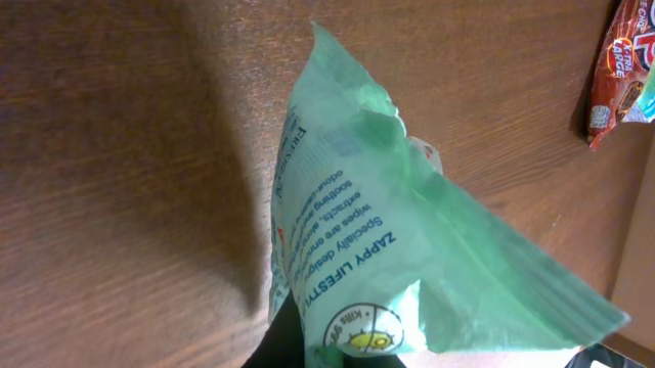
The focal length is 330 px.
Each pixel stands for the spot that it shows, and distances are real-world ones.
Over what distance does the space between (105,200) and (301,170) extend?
7.3 centimetres

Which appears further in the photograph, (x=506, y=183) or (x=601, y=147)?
(x=601, y=147)

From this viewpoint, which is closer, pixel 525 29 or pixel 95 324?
pixel 95 324

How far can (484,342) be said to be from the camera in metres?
0.064

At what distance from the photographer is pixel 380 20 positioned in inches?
6.15

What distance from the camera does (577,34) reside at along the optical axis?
0.273m

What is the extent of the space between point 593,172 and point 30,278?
477 mm

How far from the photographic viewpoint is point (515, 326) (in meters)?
0.064

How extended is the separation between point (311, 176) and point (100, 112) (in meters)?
0.074

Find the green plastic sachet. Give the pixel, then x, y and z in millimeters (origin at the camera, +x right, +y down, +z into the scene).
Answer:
(348, 235), at (5, 11, 68)

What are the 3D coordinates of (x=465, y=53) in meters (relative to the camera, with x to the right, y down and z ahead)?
(0.084, -0.077, 0.197)

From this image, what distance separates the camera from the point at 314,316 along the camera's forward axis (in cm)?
6.5

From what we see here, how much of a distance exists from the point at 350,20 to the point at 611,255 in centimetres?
57.6

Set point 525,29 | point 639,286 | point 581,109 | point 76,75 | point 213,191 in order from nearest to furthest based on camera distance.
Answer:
point 76,75
point 213,191
point 525,29
point 581,109
point 639,286

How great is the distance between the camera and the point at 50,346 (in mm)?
110

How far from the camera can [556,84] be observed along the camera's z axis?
27.1 centimetres

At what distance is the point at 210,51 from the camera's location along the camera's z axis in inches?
4.61

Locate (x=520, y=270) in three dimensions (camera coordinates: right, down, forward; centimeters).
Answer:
(4.1, 1.9, 7.0)
